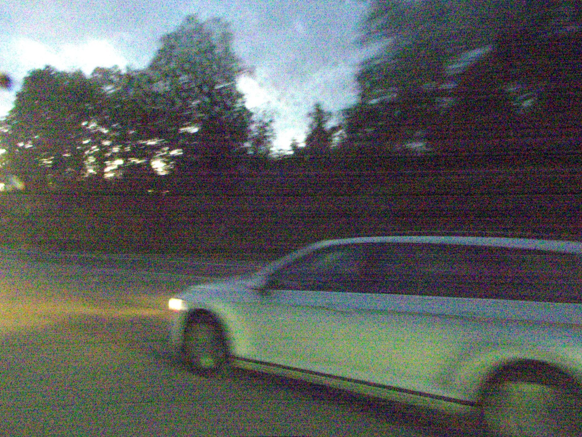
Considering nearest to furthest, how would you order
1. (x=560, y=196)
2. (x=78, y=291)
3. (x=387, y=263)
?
(x=387, y=263), (x=78, y=291), (x=560, y=196)

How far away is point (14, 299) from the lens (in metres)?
7.32

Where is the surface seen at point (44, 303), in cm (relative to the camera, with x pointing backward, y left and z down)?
(-701, 501, 166)

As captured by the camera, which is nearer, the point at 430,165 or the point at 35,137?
the point at 430,165

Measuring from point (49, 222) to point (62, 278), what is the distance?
120 ft

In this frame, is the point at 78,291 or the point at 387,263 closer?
the point at 387,263

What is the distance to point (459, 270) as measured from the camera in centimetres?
265

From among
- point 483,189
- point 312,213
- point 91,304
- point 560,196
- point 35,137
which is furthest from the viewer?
point 35,137

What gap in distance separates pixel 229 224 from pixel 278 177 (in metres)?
11.7

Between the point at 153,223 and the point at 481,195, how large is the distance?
25.1 m

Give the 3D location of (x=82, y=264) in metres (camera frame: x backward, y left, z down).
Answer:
(-14.85, 8.92, 1.90)

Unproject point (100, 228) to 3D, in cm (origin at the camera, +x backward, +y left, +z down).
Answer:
(-3402, 1865, 95)

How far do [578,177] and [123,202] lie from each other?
4683 cm

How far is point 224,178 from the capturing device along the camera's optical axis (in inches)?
1625

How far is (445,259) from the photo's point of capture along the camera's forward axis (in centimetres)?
262

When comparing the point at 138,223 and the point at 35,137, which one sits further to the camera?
the point at 35,137

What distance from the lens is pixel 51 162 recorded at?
56458mm

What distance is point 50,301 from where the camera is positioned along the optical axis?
721cm

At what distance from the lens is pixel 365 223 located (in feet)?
70.3

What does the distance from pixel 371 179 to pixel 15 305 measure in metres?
27.8

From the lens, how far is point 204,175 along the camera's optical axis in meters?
42.3

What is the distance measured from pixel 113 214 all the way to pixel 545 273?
124ft

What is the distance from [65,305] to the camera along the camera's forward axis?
6855 millimetres
